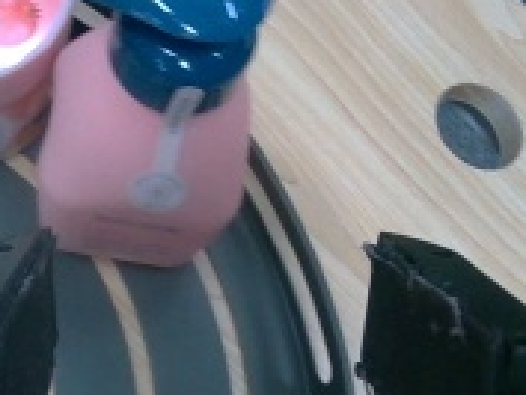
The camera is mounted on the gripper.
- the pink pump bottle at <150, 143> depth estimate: 0.181 meters
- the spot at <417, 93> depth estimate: 0.353 meters
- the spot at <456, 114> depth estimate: 0.364 meters
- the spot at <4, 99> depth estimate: 0.217 meters
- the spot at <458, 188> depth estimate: 0.341 meters
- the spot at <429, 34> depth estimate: 0.371 meters
